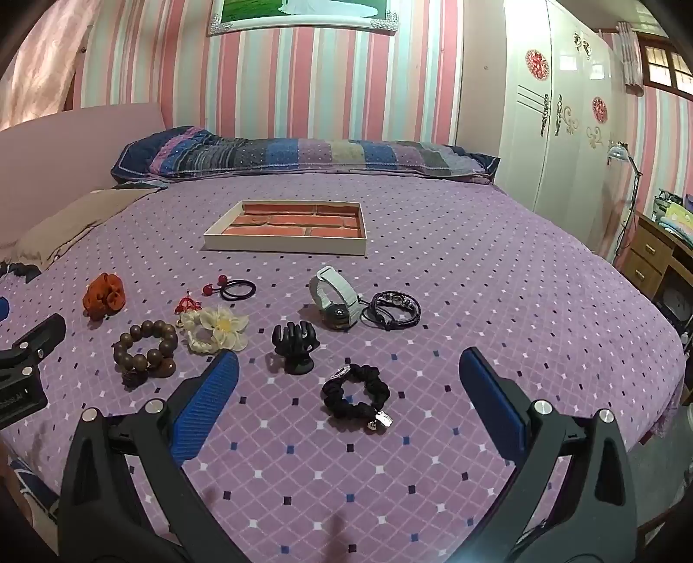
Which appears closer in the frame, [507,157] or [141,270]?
[141,270]

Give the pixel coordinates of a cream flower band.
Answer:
(216, 329)

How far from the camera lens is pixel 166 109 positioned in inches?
56.26

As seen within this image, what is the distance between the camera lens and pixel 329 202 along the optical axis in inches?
27.90

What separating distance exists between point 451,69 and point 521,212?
55.86 inches

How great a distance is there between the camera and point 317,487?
17.6cm

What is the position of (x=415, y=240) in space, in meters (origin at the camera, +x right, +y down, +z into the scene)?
(0.161, -0.082, 0.605)

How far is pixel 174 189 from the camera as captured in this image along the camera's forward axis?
0.991m

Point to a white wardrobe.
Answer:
(563, 129)

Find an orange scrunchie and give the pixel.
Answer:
(103, 296)

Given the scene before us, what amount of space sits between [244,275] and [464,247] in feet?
1.586

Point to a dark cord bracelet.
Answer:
(395,309)

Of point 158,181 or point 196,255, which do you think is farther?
point 158,181

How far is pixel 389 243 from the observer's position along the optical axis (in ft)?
1.907

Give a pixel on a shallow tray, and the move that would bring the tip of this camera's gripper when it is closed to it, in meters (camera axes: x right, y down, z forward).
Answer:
[285, 248], offset (-0.118, -0.090, 0.381)

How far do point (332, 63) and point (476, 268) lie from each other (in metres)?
1.783

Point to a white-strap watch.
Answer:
(334, 299)

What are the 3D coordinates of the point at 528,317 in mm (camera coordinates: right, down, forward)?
(301, 68, 363)

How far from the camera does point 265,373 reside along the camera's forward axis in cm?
26.8

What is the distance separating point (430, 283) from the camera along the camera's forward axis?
44.3 cm

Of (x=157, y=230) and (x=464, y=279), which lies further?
(x=157, y=230)

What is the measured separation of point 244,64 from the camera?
136.6cm

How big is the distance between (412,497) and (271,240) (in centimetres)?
46.9
